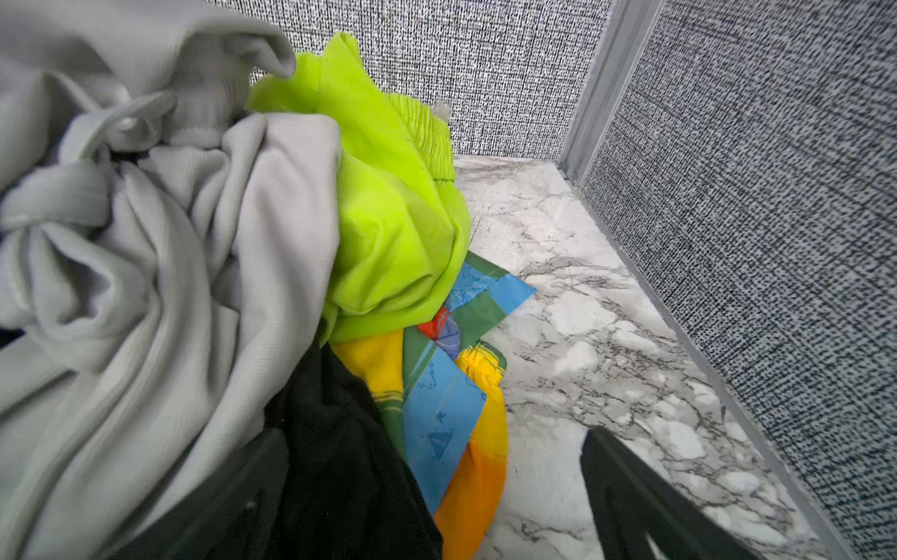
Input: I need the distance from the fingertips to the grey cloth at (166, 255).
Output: 9.5 centimeters
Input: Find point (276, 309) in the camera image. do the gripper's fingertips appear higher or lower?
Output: Lower
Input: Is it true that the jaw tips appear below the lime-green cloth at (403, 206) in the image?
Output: Yes
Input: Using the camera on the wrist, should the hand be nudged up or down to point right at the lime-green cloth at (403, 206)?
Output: Up
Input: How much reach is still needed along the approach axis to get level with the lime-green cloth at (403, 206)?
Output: 8.0 centimeters
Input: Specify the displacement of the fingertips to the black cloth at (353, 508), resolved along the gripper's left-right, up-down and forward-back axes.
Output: 2.8 centimeters left, 3.5 centimeters down, 0.3 centimeters forward
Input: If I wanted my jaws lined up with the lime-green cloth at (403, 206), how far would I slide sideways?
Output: 1.3 centimeters left
